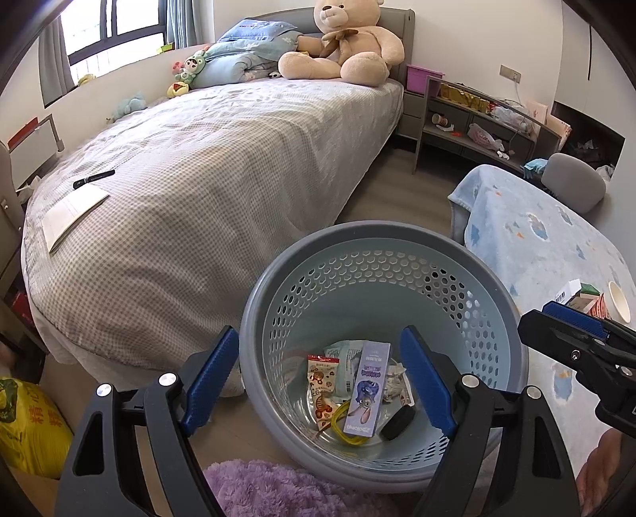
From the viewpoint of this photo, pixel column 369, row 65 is 0.762 m away.
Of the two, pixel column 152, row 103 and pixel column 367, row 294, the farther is pixel column 152, row 103.
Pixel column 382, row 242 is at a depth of 0.281 m.
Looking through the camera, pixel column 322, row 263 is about 0.275 m away.
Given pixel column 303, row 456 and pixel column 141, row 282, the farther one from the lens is pixel column 141, row 282.
